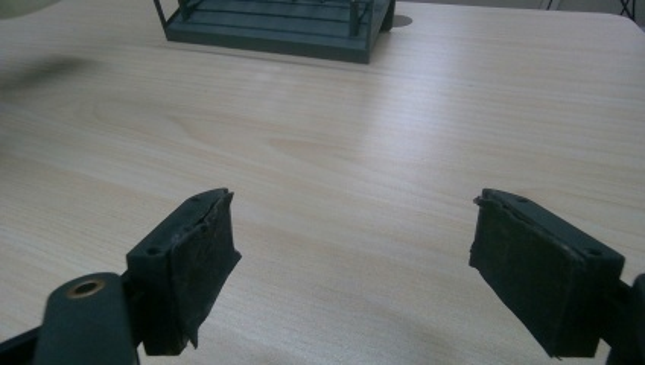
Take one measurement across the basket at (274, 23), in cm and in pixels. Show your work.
Real size ≈ 23.8 cm
Edges: (165, 31), (385, 31)
Size in the image = 385 - 165 = 220 px
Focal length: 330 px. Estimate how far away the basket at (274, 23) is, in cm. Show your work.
Distance = focal length · real size / size in the image = 330 · 23.8 / 220 = 35.7 cm
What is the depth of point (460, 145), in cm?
20.5
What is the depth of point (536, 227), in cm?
7.3
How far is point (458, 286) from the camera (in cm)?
13.5
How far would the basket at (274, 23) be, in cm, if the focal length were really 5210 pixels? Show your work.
Distance = focal length · real size / size in the image = 5210 · 23.8 / 220 = 563.6 cm
